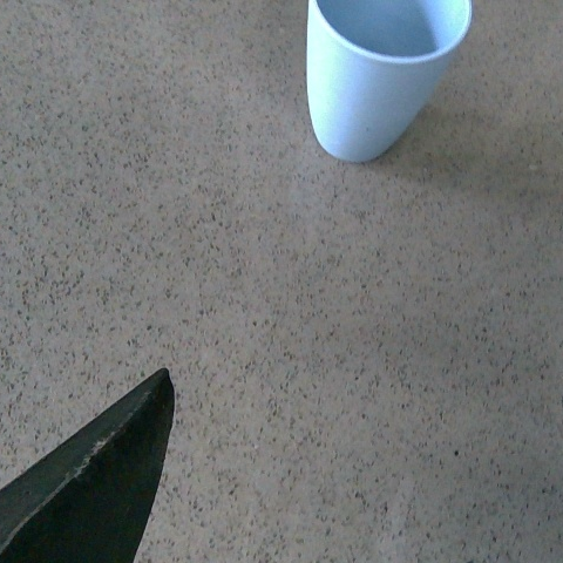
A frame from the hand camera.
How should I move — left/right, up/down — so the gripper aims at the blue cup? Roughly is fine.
Approximately 0.02m to the right and 0.05m up.
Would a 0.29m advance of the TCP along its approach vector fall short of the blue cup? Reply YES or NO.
NO
